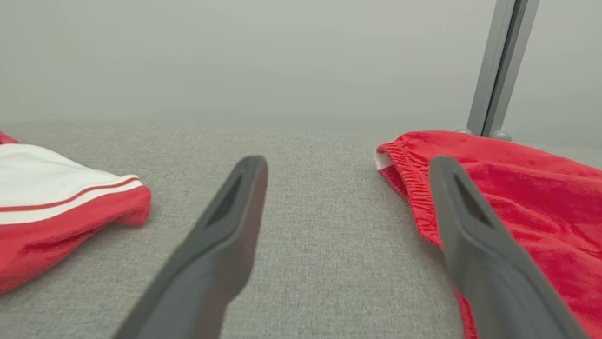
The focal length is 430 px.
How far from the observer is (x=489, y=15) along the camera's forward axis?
0.61 m

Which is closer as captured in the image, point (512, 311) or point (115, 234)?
point (512, 311)

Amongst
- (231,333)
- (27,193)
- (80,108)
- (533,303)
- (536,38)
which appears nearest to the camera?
(533,303)

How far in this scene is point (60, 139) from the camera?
16.68 inches

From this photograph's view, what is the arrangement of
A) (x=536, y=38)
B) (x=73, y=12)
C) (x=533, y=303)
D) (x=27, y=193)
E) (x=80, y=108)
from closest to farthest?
(x=533, y=303) < (x=27, y=193) < (x=536, y=38) < (x=73, y=12) < (x=80, y=108)

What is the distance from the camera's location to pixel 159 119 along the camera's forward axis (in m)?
0.76

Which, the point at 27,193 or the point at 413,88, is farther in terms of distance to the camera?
the point at 413,88

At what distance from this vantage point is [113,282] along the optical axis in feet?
0.84

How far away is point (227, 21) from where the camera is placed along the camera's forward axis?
26.24 inches

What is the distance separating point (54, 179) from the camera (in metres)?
0.30

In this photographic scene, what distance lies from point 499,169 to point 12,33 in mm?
767

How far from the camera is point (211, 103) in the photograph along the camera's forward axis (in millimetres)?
745

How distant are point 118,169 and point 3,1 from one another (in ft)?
1.71

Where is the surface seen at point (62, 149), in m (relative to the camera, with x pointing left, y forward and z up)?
(0.207, 0.399, 0.018)

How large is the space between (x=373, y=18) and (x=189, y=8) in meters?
0.28

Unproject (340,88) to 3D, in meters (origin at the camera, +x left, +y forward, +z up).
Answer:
(-0.066, 0.702, 0.135)

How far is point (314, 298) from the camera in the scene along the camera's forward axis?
0.24 meters

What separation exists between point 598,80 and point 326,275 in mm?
654

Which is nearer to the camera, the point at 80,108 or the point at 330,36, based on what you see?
the point at 330,36

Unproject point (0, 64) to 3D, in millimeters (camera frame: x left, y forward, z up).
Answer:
(492, 746, 173)

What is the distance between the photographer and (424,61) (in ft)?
2.17

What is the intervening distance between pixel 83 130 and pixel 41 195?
16.6 cm

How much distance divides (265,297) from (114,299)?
8.0 centimetres
